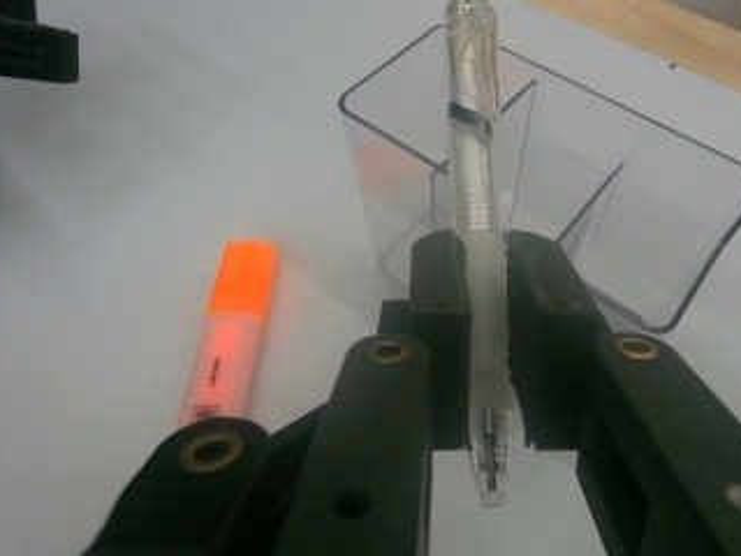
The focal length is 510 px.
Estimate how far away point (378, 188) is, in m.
0.190
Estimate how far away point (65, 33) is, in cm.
23.6
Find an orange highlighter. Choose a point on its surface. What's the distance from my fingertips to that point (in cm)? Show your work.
Where the fingertips would meet: at (485, 307), depth: about 11.2 cm
Orange highlighter: at (216, 399), depth: about 20.4 cm
Ahead = object depth - fingertip depth = 20.4 - 11.2 = 9.2 cm
Right of the fingertips: about -10.2 cm
Down from the fingertips: about 4.3 cm
Total distance = sqrt(ahead^2 + right^2 + down^2) = sqrt(9.2^2 + (-10.2)^2 + 4.3^2) = 14.4 cm
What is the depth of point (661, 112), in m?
0.311
